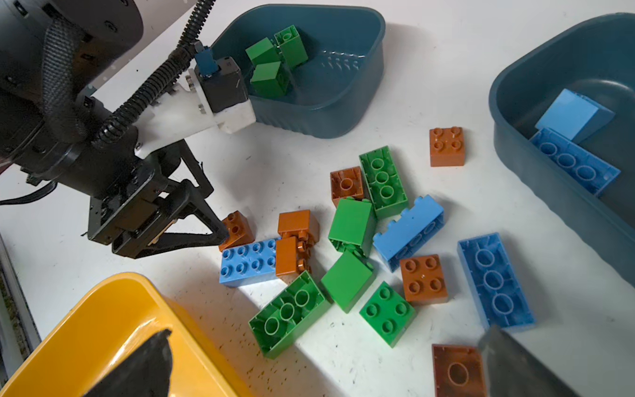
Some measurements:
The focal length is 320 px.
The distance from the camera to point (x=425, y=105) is 14.0 inches.
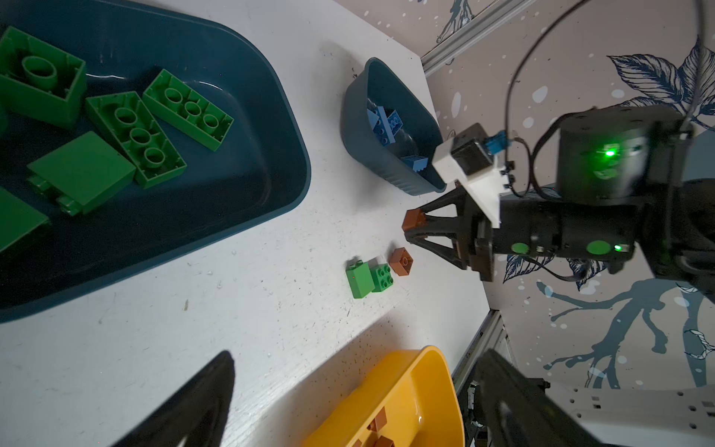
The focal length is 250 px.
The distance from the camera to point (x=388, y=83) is 17.7 inches.
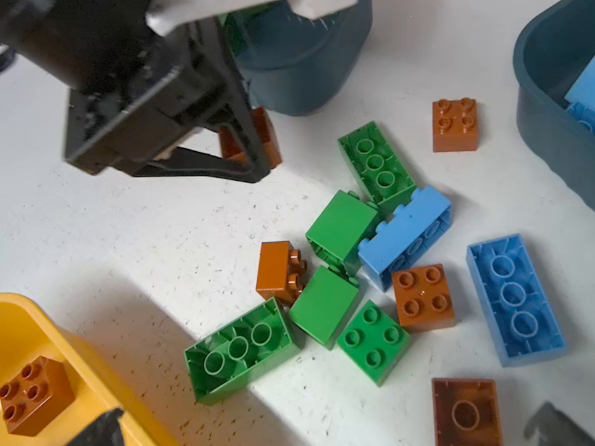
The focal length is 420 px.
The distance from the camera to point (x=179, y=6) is 6.5 inches.
